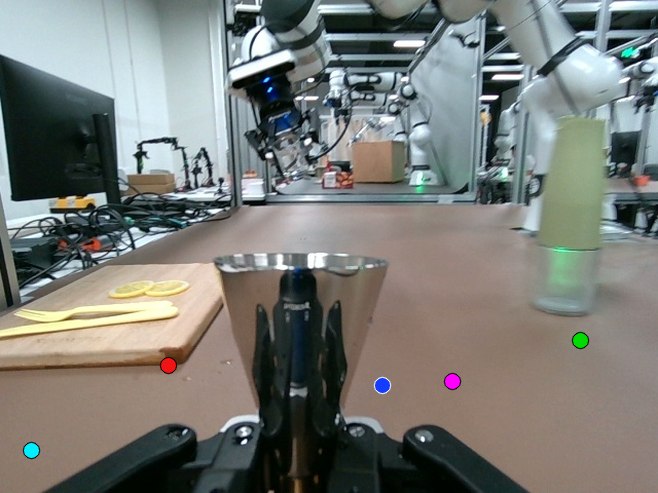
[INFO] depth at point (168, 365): 38 centimetres.
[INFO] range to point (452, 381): 34 centimetres.
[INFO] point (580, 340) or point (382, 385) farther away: Point (580, 340).
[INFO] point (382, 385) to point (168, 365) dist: 20 centimetres.
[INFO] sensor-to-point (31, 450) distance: 27 centimetres.
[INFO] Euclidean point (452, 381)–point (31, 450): 32 centimetres.
